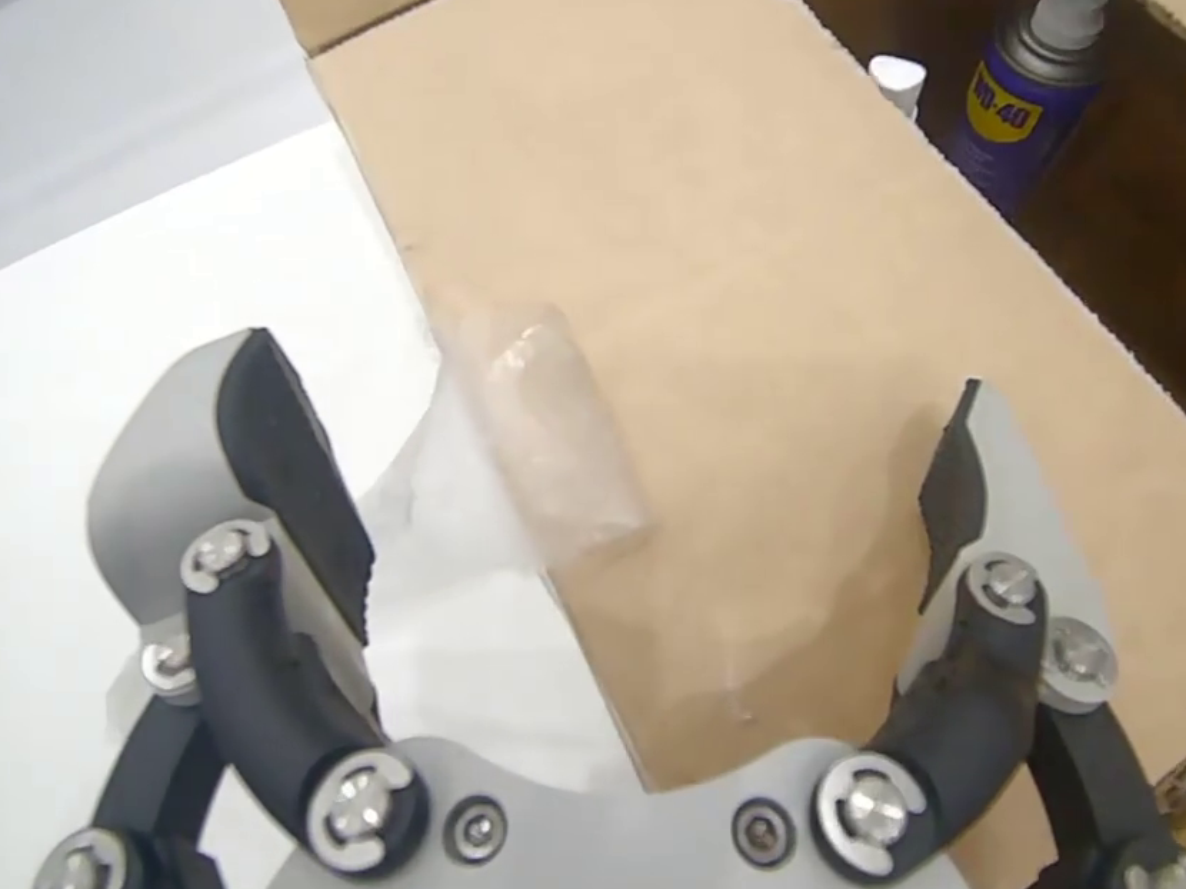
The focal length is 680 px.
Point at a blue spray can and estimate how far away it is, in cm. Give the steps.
Position in the image: (1033, 85)
Endpoints: (988, 51), (1081, 115)
Apparent span = sqrt((1081 - 988)^2 + (115 - 51)^2) = 113 px
Physical span: about 4.1 cm
Distance from the camera = focal length * physical span / apparent span = 680 * 4.1 / 113 = 24.7 cm
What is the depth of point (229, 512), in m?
0.077
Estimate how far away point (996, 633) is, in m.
0.077
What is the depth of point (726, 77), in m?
0.169
